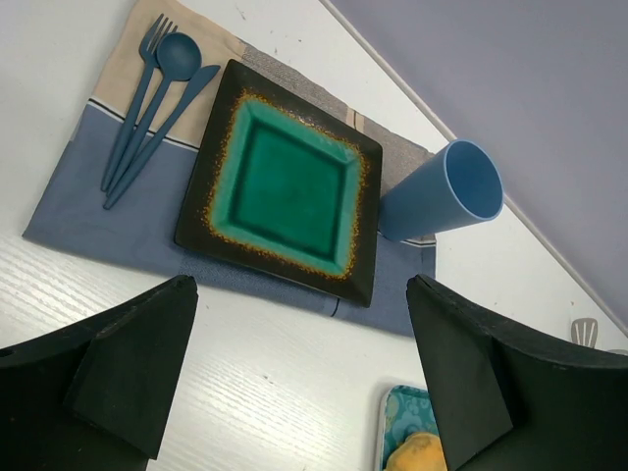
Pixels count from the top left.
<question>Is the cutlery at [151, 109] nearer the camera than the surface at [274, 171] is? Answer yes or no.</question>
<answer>Yes.</answer>
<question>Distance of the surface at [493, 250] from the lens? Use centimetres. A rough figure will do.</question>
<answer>60 centimetres from the camera.</answer>
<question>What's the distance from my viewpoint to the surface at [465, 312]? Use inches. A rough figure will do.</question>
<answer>Around 4 inches.</answer>
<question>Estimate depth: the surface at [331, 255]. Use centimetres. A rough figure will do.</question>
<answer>40 centimetres.</answer>
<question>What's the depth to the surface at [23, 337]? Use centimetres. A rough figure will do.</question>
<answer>Around 25 centimetres.</answer>
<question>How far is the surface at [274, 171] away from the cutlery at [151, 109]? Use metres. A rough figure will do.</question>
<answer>About 0.12 metres, straight-line.</answer>
